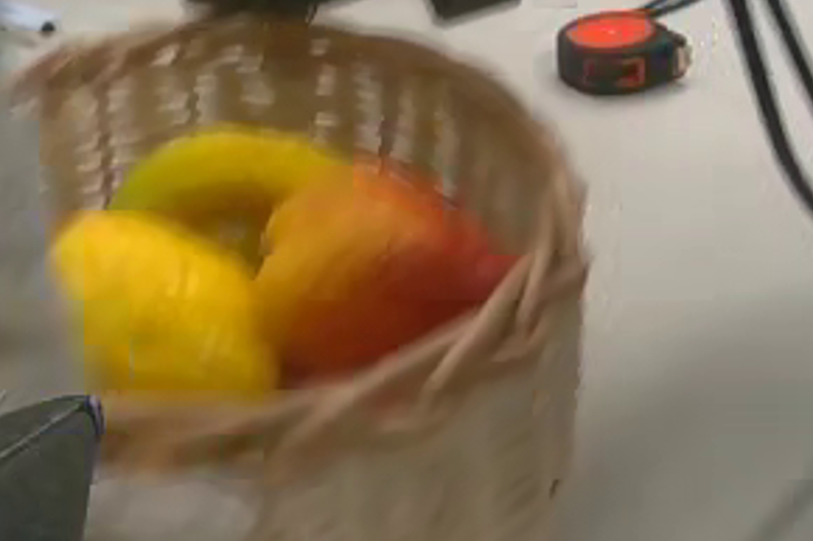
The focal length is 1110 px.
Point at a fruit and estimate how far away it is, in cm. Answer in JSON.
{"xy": [374, 262], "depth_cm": 28.3}
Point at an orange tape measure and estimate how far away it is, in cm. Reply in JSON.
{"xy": [623, 51], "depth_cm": 59.2}
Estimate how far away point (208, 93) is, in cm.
38.1
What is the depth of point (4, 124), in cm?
17.1
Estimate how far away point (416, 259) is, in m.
0.28
